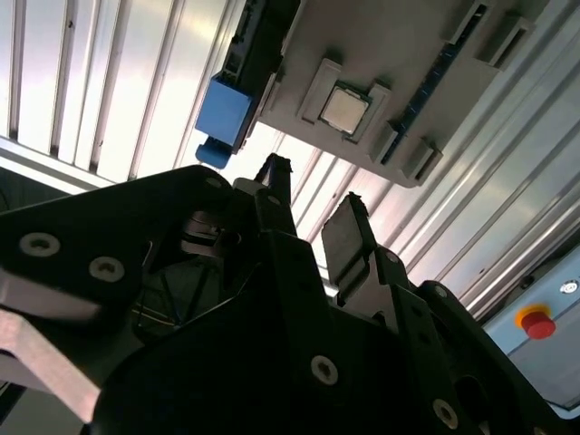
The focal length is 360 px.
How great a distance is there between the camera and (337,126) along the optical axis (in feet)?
1.041

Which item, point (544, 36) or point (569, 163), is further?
point (569, 163)

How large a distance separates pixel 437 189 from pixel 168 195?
0.325 metres

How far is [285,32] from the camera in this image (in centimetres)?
15.6

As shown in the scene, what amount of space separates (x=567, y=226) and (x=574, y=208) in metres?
0.020

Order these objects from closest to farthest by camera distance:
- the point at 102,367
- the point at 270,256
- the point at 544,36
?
the point at 102,367, the point at 270,256, the point at 544,36

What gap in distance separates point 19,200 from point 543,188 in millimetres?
1603

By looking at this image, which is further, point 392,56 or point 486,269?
point 486,269

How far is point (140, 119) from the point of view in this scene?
13.39 inches

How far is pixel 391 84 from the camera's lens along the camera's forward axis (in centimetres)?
30.4

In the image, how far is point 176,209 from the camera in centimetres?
9.2

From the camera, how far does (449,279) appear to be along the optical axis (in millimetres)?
422

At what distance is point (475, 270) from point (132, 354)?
16.92 inches

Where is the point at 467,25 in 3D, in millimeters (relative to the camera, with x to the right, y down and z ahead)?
(134, -142, 265)

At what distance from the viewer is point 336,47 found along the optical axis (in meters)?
0.291

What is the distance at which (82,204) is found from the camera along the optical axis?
80 mm

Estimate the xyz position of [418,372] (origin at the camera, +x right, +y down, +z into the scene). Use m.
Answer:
(0.027, 0.032, 0.074)

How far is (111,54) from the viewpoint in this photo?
31.1 cm

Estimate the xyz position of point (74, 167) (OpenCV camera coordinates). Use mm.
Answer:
(-220, -50, 368)

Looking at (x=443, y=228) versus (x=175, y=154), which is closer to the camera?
(x=175, y=154)

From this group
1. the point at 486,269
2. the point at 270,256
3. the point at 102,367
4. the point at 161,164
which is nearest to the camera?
the point at 102,367

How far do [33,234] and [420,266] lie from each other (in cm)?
40.4
